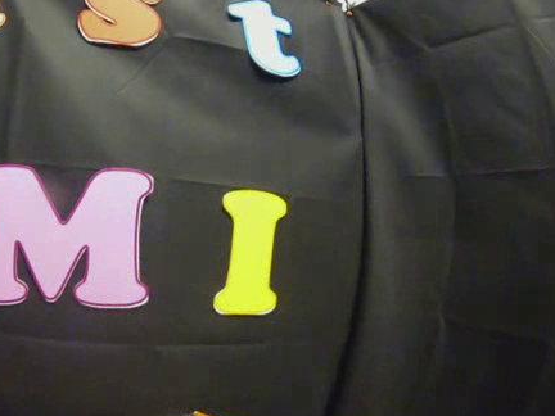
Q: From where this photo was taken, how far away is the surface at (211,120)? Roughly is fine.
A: 91cm
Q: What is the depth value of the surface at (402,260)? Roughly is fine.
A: 103cm
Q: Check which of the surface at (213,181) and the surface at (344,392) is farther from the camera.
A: The surface at (344,392)
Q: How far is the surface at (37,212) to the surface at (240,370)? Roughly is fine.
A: 58cm
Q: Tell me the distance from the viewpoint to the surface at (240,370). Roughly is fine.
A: 87cm
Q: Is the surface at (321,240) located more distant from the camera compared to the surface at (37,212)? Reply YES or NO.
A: YES
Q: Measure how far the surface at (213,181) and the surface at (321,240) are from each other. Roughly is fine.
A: 31cm
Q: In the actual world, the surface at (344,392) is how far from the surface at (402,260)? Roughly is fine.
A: 41cm
